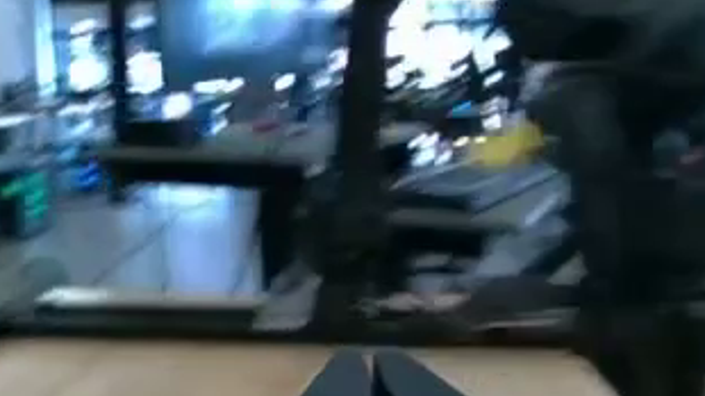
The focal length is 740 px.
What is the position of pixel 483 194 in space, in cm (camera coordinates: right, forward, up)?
(19.3, 112.4, 0.4)

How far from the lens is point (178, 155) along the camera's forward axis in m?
1.27

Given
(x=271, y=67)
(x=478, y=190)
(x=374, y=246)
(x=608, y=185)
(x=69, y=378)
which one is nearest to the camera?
(x=608, y=185)

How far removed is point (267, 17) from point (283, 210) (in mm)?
493

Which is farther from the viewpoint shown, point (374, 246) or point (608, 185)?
point (374, 246)

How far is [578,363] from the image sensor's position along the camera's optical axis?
700mm

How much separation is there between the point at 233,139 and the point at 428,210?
1.541 ft

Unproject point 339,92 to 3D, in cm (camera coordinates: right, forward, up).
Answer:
(-1.3, 67.3, 9.5)

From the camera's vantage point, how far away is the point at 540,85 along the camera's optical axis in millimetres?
407

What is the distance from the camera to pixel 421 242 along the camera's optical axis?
106.1 cm

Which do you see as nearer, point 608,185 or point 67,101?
point 608,185

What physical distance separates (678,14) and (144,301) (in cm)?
66.5

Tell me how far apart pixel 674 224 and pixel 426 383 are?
282 mm

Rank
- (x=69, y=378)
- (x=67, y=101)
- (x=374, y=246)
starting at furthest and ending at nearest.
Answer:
1. (x=67, y=101)
2. (x=374, y=246)
3. (x=69, y=378)

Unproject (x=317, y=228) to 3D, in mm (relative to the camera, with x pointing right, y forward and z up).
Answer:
(-36, 728, -31)

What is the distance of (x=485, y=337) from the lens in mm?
743

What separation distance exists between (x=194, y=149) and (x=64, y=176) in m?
4.28

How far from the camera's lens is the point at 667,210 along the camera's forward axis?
1.120ft

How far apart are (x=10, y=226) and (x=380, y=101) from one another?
4785mm

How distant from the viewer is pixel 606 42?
0.37 meters

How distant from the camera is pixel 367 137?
2.247ft

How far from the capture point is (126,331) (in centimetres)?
75.5

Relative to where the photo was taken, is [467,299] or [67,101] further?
[67,101]
